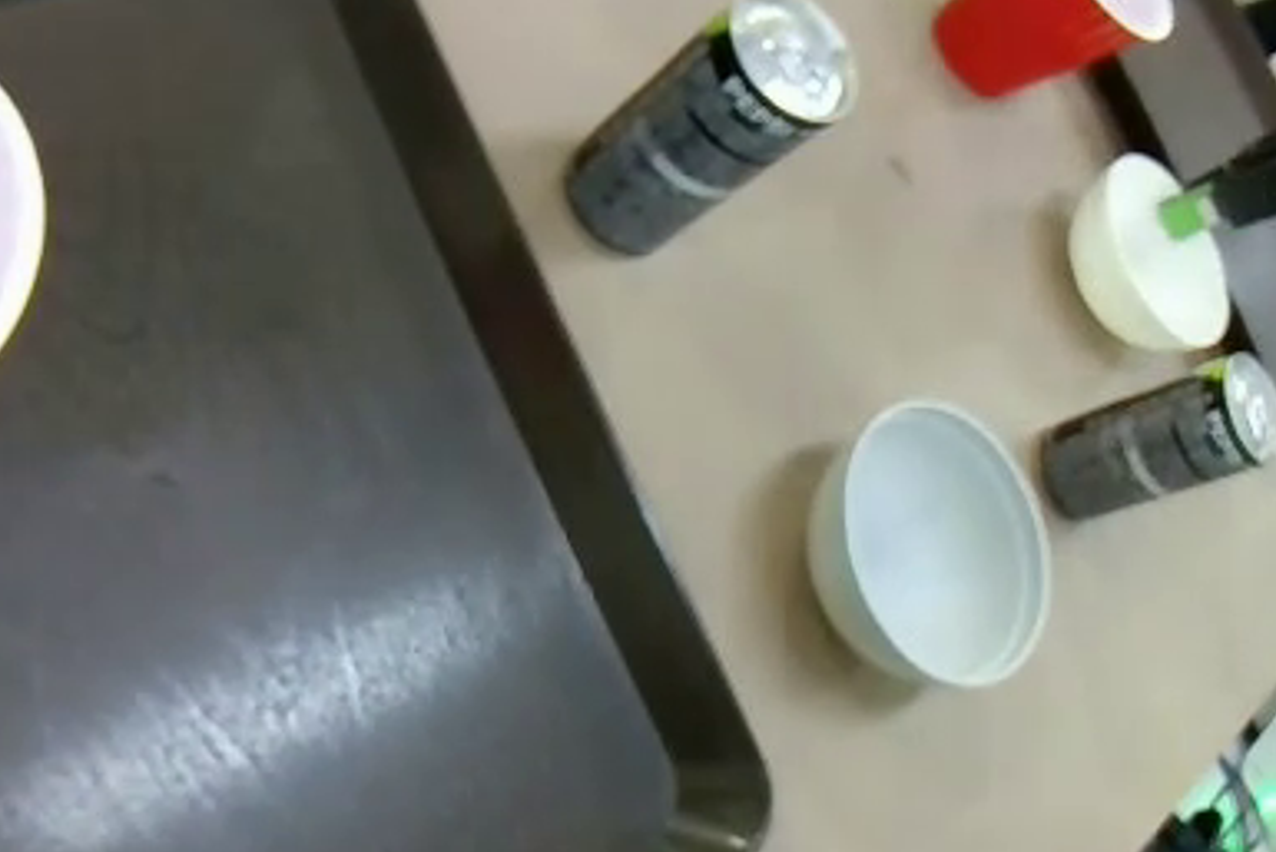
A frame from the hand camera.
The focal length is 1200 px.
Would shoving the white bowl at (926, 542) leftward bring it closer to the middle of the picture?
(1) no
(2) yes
2
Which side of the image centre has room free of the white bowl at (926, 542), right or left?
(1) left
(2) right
1
